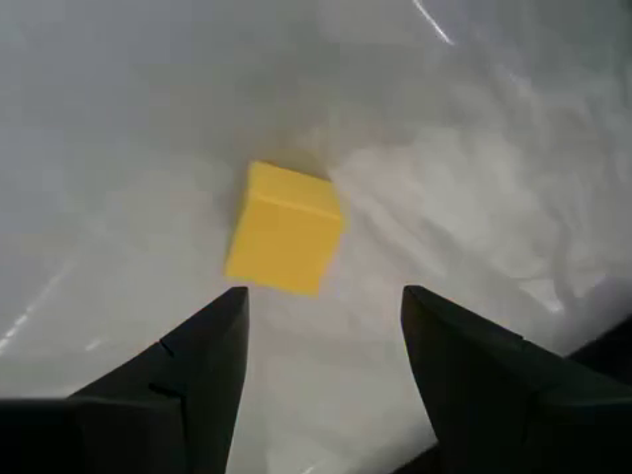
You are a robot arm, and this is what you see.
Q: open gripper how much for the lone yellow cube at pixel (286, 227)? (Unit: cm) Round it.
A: 3
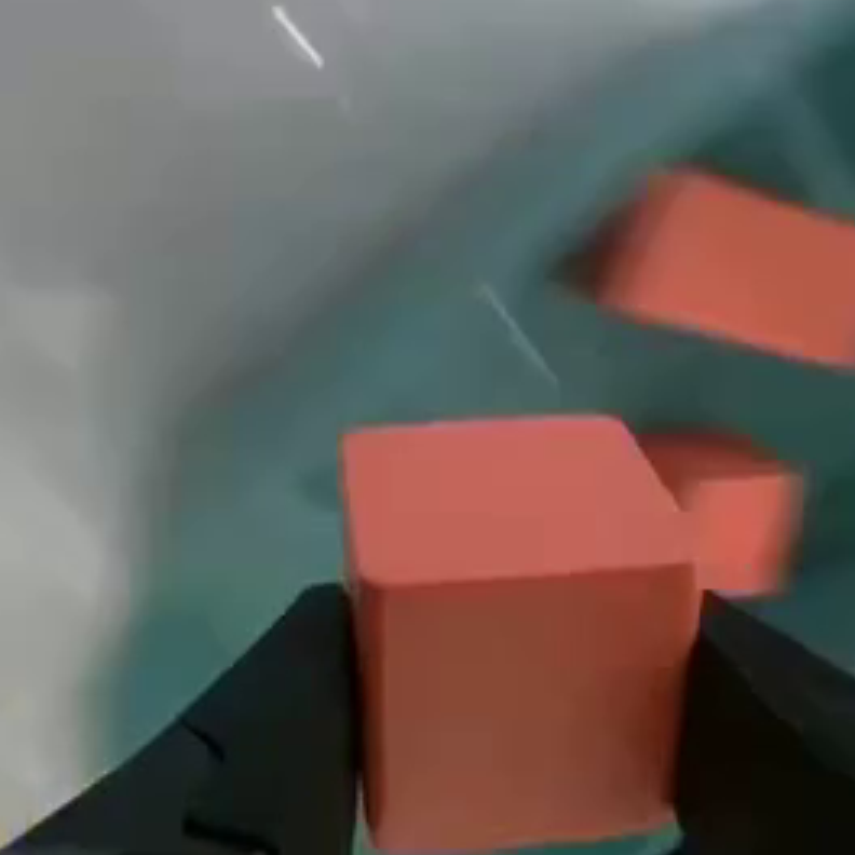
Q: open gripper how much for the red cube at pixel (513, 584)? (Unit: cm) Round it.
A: 3
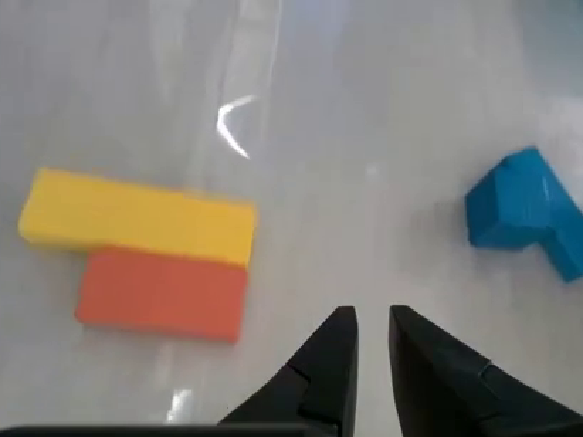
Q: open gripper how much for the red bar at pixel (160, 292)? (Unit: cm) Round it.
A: 3
